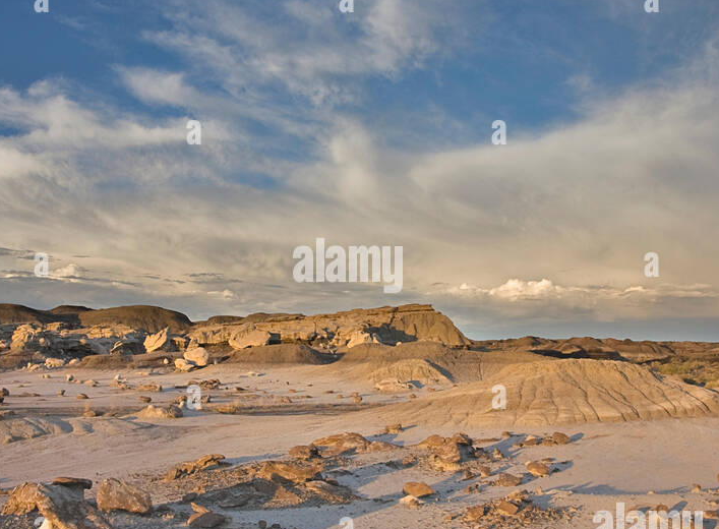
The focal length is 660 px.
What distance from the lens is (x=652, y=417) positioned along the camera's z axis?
18.7 meters

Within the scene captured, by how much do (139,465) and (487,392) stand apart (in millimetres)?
12031

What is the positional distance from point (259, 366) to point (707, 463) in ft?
151

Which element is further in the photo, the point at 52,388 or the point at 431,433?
the point at 52,388

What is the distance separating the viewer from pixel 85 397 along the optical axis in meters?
32.6

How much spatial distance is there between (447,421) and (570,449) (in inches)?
206

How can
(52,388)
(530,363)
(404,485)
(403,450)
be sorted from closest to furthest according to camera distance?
(404,485), (403,450), (530,363), (52,388)

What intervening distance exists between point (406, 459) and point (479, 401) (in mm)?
7850

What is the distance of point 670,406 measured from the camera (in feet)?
63.6

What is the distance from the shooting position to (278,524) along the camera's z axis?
9.08m

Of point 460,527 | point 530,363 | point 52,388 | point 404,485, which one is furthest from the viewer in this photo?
point 52,388

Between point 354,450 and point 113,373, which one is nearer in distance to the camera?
point 354,450

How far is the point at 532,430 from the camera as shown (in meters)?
17.4

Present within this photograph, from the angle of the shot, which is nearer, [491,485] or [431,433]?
[491,485]

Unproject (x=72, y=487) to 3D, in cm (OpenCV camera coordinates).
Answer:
(-453, 354, 1010)

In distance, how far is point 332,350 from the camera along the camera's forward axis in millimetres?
71557

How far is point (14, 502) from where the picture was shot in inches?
351

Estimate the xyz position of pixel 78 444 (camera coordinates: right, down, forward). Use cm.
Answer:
(-701, 452, 1608)

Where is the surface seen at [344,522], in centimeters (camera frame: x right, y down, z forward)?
(-22, 370, 919)

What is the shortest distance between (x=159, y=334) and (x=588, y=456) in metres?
62.4

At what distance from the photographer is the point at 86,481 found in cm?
1075

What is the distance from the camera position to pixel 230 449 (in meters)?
15.9

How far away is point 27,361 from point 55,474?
43330mm
